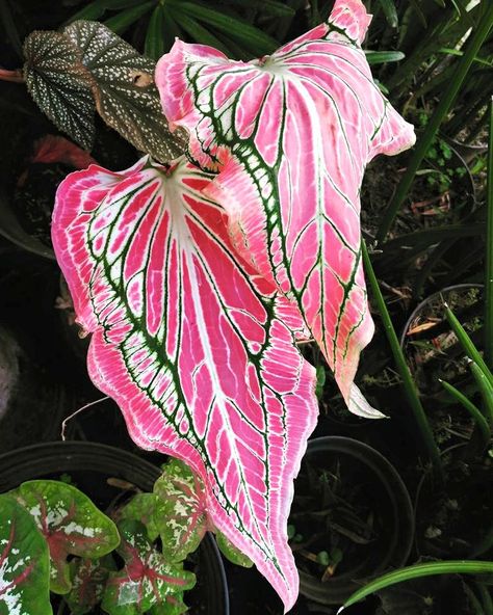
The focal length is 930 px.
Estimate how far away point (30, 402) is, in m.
0.80
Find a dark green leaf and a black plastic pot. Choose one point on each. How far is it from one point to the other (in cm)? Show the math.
Dark green leaf: at (125, 89), depth ≈ 59.6 cm
Black plastic pot: at (377, 501), depth ≈ 82.7 cm
Gap in the image plane ≈ 36.9 cm
Depth gap = 82.7 − 59.6 = 23.1 cm
Distance = √(gap in the image plane² + depth gap²) = √(36.9² + 23.1²) = 43.5 cm
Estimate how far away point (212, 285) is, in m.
0.58
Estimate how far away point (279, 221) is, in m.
0.48
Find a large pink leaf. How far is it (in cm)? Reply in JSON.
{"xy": [190, 345], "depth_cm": 57.4}
